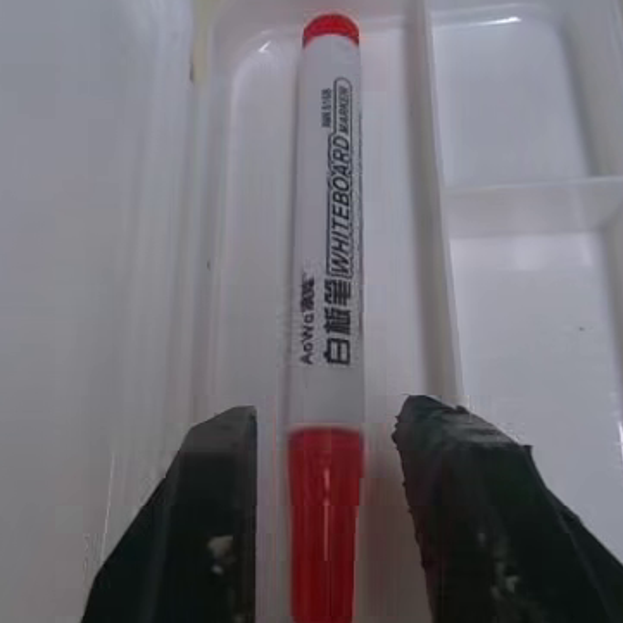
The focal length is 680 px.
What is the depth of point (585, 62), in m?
0.147
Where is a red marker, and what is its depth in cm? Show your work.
Location: (328, 346)
Endpoints: (294, 321), (361, 321)
Span in the image = 361 - 294 = 67 px
Actual span ~ 1.3 cm
Depth = focal length * actual span / span in the image = 680 * 1.3 / 67 = 13.2 cm
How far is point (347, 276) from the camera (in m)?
0.135
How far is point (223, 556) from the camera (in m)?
0.067
